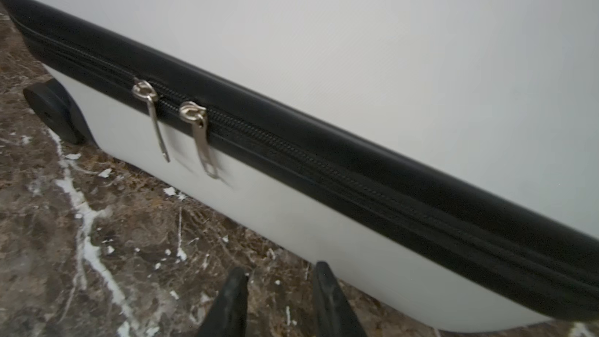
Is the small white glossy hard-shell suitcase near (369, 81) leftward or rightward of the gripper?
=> right
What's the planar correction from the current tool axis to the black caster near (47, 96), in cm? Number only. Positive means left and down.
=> [+19.4, -2.4]
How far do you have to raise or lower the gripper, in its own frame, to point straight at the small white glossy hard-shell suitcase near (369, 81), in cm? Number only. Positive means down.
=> -6.6
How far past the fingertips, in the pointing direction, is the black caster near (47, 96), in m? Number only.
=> 0.131
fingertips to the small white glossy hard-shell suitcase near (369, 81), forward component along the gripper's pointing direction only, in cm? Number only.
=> 1.9
